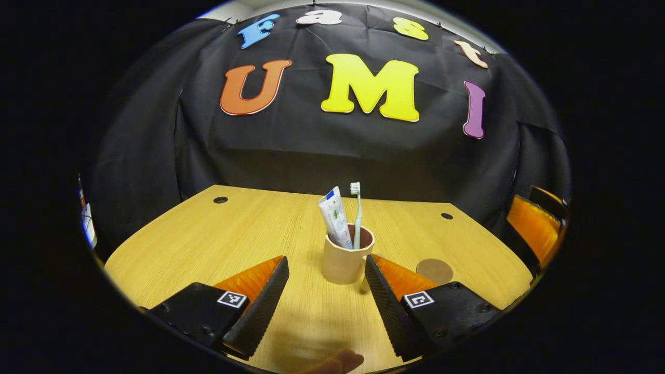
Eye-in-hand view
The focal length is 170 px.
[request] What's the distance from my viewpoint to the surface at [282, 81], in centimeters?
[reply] 45.3
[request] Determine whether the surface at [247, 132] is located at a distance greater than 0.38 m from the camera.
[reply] yes
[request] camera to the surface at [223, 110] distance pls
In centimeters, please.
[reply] 47.3
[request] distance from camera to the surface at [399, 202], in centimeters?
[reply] 58.0
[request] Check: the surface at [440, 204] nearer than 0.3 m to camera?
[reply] no
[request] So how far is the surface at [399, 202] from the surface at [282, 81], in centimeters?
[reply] 66.5
